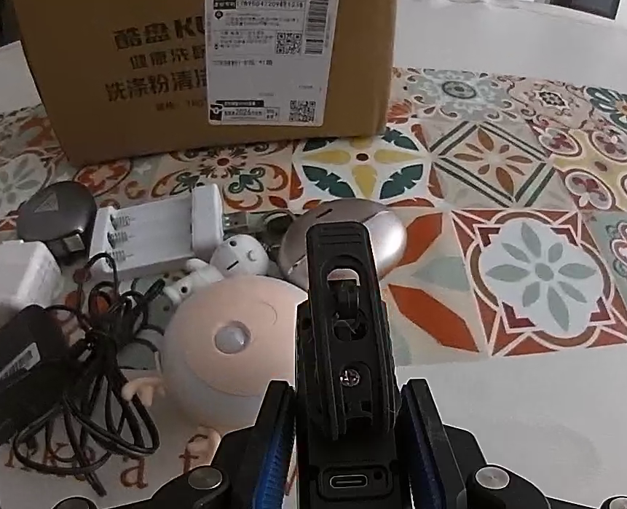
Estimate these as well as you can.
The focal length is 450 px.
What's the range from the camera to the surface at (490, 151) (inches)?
11.7
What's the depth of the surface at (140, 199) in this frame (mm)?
277
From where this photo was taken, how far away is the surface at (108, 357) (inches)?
7.0
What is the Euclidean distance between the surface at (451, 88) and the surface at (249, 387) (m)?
0.317
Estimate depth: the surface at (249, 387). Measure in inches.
6.0
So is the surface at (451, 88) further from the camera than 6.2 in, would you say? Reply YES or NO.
YES
